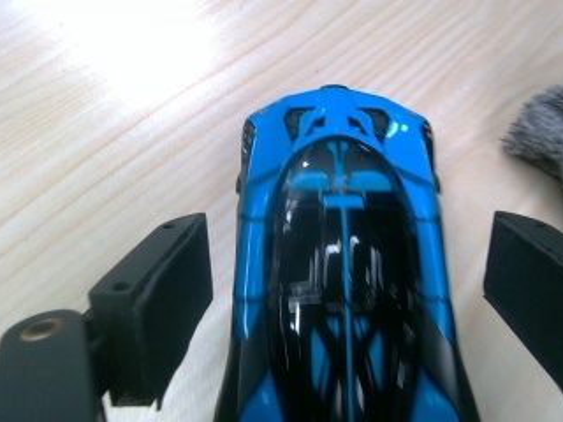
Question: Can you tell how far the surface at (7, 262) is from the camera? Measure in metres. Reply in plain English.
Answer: The surface at (7, 262) sits 0.145 metres from the camera.

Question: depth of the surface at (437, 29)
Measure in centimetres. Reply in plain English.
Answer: Along the camera's viewing axis, the surface at (437, 29) is 18.6 centimetres out.

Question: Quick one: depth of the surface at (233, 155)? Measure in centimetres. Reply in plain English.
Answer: The range from the camera to the surface at (233, 155) is 16.0 centimetres.

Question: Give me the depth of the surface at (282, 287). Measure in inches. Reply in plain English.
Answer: The distance from the camera to the surface at (282, 287) is 4.1 inches.

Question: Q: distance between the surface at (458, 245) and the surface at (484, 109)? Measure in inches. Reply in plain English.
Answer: The direct distance between the surface at (458, 245) and the surface at (484, 109) works out to 2.7 inches.

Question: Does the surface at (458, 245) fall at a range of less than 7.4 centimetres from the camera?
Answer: no

